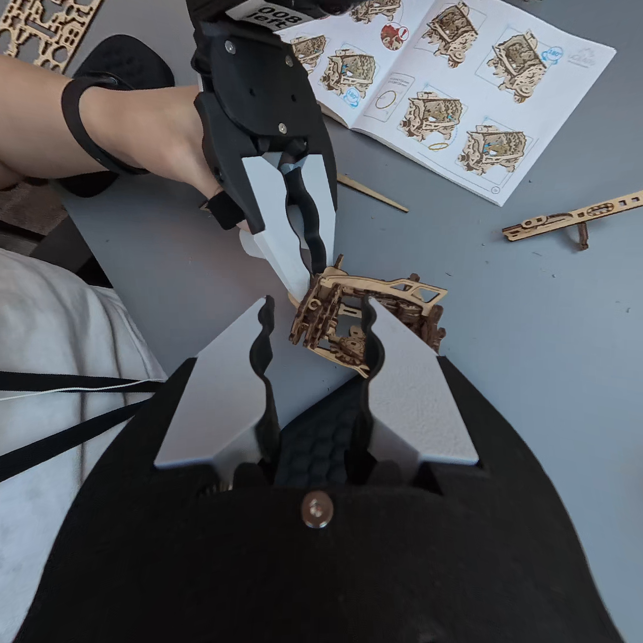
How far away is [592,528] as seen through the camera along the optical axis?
18.8 cm

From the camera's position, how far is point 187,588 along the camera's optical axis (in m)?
0.041

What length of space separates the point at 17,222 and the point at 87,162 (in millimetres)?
1800

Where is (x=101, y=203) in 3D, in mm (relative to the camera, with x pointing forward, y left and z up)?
(316, 258, 138)

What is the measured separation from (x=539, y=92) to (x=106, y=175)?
16.82 inches

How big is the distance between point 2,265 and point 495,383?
1.325 ft

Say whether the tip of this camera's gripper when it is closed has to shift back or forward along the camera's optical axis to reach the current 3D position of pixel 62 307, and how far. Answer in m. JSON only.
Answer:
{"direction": "forward", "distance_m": 0.081}

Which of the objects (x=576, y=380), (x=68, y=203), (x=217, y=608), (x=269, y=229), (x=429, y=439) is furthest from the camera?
(x=68, y=203)

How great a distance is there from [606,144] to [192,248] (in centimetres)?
36.4

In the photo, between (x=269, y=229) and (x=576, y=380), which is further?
(x=576, y=380)

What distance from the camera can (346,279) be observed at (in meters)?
0.170

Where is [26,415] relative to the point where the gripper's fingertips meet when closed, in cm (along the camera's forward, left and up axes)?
(3.1, 19.9, -7.7)

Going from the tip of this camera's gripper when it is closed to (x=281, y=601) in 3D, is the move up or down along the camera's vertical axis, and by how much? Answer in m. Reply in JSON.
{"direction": "down", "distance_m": 0.055}

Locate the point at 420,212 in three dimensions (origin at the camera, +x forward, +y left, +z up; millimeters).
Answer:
(233, -85, 94)

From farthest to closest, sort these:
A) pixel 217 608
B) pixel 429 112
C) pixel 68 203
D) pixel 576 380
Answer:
pixel 68 203 → pixel 429 112 → pixel 576 380 → pixel 217 608

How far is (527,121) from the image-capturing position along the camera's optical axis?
21.7 centimetres

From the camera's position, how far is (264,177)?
16.3cm

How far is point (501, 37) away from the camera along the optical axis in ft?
0.732

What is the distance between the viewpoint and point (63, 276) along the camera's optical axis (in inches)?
10.09

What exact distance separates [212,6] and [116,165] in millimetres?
146

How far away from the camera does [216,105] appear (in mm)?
142

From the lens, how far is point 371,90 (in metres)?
0.249

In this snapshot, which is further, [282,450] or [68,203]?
[68,203]

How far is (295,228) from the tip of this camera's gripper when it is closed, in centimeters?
9.0

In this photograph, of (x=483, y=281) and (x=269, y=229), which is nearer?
(x=269, y=229)

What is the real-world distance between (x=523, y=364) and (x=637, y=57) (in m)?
0.246

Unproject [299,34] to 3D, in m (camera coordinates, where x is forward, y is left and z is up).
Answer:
(0.263, 0.021, 0.279)
